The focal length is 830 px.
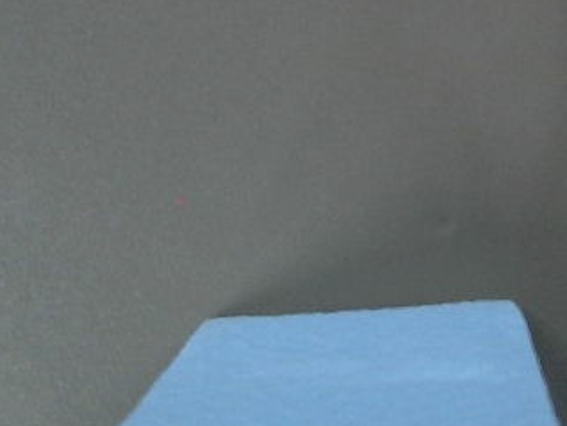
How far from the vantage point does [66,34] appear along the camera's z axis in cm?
15.8

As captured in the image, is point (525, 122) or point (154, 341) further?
point (154, 341)

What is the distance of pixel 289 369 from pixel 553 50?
72mm

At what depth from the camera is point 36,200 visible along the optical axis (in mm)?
166

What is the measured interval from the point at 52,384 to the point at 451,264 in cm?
8.4

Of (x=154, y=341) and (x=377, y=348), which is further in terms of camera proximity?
(x=154, y=341)

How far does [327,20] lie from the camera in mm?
149

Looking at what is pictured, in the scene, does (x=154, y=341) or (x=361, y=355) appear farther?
(x=154, y=341)

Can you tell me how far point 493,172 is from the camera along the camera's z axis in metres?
0.15

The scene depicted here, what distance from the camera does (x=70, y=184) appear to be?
0.539 ft

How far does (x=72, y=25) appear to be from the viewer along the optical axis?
0.516 ft

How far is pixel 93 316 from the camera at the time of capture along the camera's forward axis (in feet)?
0.56

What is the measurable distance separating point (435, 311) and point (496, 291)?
1.3 centimetres

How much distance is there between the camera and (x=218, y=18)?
0.15 m

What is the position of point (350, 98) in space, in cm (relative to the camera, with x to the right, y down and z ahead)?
(1.2, -2.1, 15.1)

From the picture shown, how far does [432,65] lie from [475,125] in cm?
1.4

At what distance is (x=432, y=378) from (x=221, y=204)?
0.184 feet

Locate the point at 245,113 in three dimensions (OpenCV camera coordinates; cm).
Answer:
(-0.7, -1.9, 15.5)

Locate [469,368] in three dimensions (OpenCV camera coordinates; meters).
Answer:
(0.029, 0.024, 0.126)

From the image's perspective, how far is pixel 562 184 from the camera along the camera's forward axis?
0.15 m
